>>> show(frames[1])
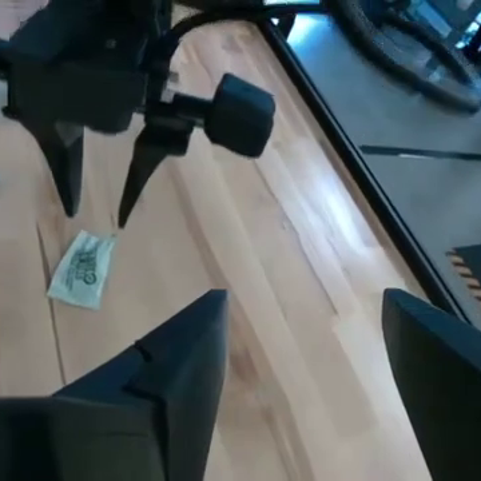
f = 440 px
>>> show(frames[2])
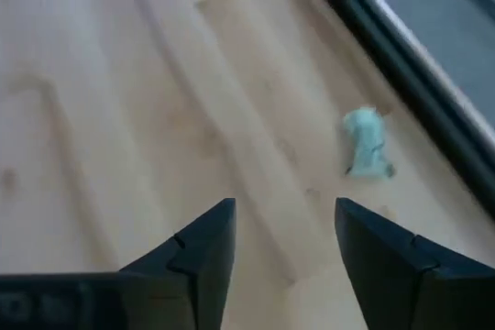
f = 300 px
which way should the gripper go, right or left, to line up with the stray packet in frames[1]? left
